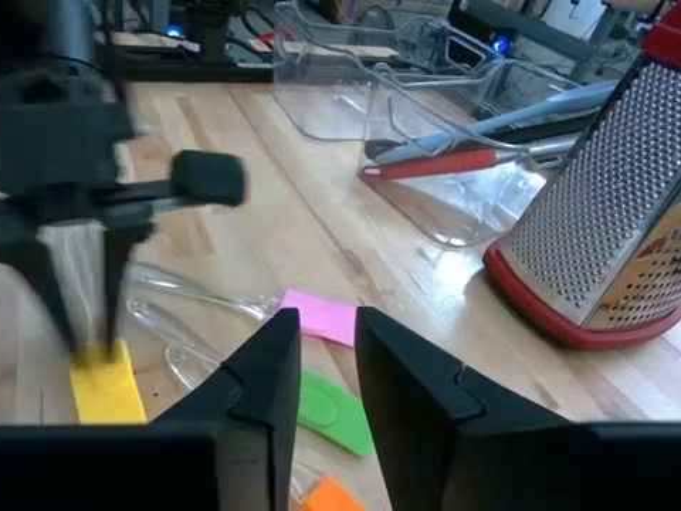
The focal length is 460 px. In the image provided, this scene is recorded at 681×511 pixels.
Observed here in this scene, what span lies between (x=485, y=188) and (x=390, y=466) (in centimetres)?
46.6

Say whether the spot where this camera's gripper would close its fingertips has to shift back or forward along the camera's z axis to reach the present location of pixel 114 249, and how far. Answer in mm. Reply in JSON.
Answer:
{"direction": "forward", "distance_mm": 120}

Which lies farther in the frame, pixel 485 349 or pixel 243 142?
pixel 243 142

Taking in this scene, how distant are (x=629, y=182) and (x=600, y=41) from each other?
3448 mm

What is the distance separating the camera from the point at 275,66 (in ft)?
1.971

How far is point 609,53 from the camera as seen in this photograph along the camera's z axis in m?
3.593

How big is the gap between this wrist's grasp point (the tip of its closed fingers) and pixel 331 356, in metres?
0.197

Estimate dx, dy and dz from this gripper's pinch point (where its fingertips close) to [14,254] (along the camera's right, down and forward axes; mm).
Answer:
(-156, -18, 97)

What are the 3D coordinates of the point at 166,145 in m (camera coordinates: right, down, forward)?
(-0.175, -0.111, 0.450)

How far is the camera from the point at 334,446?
0.832 feet

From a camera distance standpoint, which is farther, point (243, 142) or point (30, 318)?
point (243, 142)

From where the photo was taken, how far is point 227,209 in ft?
1.288

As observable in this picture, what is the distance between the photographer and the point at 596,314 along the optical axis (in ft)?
1.118

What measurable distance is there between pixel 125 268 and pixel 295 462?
0.137 m

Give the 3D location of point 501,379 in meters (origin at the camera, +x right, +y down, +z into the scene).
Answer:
(0.107, 0.084, 0.323)

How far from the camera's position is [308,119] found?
561 millimetres

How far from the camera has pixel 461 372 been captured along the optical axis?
2.95 inches

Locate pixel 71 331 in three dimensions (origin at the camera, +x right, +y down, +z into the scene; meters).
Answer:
(-0.141, 0.040, 0.230)

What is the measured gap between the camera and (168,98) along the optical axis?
531 mm

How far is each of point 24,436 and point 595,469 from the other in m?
0.045

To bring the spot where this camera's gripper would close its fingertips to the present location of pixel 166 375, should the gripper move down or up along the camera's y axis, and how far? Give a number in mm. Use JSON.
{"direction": "down", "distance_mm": 51}

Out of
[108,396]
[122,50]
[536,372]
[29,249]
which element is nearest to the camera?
[29,249]

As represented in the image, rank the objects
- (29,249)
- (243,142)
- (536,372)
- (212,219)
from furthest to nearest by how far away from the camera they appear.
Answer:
(243,142), (212,219), (536,372), (29,249)

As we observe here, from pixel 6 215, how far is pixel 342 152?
0.369m

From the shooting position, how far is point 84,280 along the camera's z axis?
22.8 centimetres

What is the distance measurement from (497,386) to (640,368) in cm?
36.0
